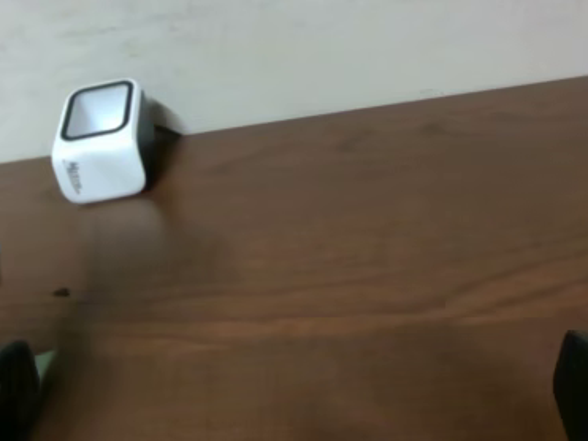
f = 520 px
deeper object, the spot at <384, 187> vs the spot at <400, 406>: the spot at <384, 187>
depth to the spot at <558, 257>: 34.2 cm
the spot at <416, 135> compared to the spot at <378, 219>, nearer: the spot at <378, 219>
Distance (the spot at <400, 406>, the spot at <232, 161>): 33.9 cm
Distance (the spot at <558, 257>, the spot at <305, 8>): 35.7 cm
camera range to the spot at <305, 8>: 53.8 cm
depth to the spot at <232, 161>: 54.7 cm
